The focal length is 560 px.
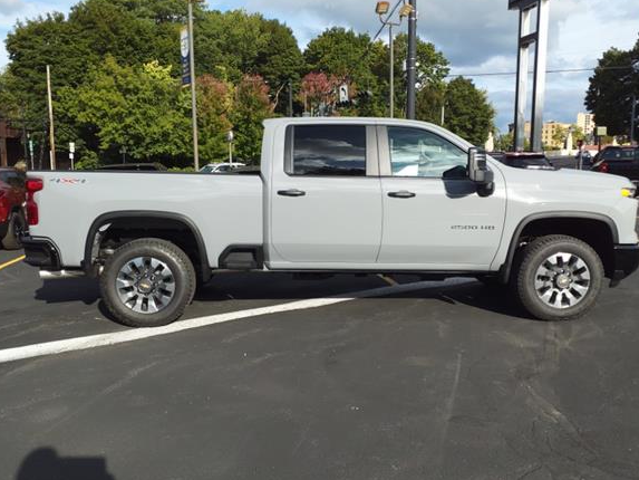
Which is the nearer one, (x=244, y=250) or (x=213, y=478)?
(x=213, y=478)

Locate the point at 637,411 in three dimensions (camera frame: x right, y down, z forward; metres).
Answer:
(1.97, 1.06, 3.48)

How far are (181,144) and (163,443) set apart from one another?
33685mm

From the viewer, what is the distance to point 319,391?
3849mm

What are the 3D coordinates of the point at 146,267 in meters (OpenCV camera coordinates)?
(-1.61, 0.25, 5.28)

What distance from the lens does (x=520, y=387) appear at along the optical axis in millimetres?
3842

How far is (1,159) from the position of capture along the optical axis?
184 ft

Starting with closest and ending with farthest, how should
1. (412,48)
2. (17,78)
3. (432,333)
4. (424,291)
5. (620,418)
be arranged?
(620,418)
(432,333)
(424,291)
(412,48)
(17,78)

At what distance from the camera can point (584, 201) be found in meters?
5.11

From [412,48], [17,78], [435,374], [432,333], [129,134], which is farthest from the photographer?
[17,78]

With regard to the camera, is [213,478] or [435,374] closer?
[213,478]

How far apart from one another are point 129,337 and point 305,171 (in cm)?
217

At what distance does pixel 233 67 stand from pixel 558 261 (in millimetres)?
60089

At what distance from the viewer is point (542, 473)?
2827mm

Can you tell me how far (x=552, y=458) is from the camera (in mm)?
2964

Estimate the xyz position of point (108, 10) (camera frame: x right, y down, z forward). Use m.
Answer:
(-19.55, -21.27, 52.43)

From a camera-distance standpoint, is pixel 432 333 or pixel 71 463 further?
pixel 432 333

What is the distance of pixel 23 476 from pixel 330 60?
62446 millimetres

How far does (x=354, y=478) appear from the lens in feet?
9.27

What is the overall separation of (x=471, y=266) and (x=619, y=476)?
2.66 meters

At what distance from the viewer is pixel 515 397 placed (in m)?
3.69

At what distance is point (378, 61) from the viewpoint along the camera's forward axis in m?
64.8

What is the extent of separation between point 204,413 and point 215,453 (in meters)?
0.52
